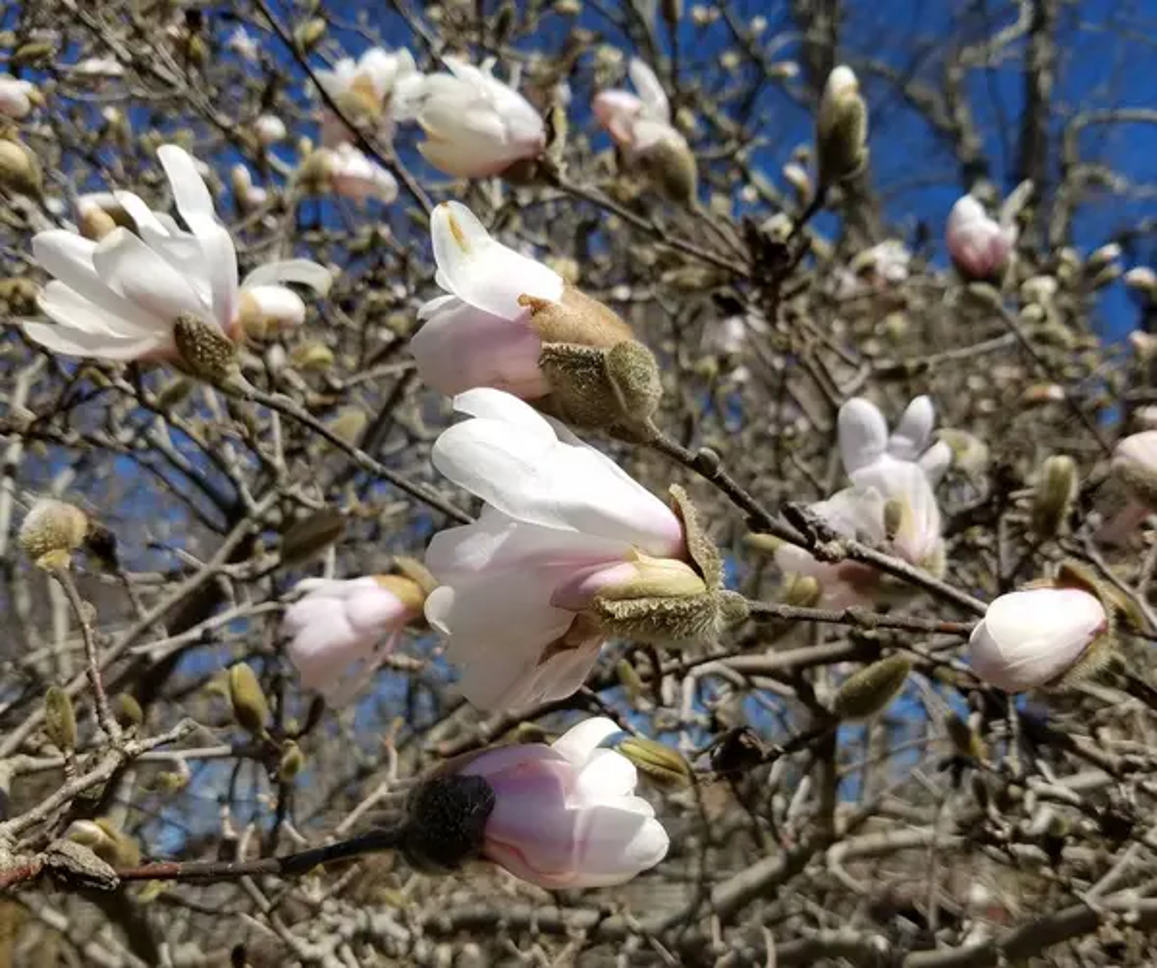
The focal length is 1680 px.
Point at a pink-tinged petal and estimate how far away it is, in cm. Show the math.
Position in the image: (479, 353)
Edges: (413, 338), (540, 369)
Size in pixels = √((540 - 413)² + (369 - 338)²) = 131 px
Physical size ≈ 2.8 cm
Depth = focal length · physical size / size in pixels = 1680 · 2.8 / 131 = 35.9 cm
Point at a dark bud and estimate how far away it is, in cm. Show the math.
Position in the image: (446, 822)
Edges: (417, 868), (475, 778)
Size in pixels = √((475 - 417)² + (868 - 778)²) = 107 px
Physical size ≈ 2.2 cm
Depth = focal length · physical size / size in pixels = 1680 · 2.2 / 107 = 34.5 cm
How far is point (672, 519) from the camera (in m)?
0.334
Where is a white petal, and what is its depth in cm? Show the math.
Position in the image: (486, 265)
Edges: (430, 226), (558, 299)
Size in pixels = √((558 - 430)² + (299 - 226)²) = 147 px
Physical size ≈ 3.1 cm
Depth = focal length · physical size / size in pixels = 1680 · 3.1 / 147 = 35.4 cm
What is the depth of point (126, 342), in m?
0.405
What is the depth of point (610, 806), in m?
0.350
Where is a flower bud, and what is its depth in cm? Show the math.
Position in the image: (1038, 637)
Edges: (972, 662), (1105, 612)
Size in pixels = √((1105 - 972)² + (662 - 612)²) = 142 px
Physical size ≈ 2.9 cm
Depth = focal length · physical size / size in pixels = 1680 · 2.9 / 142 = 34.3 cm
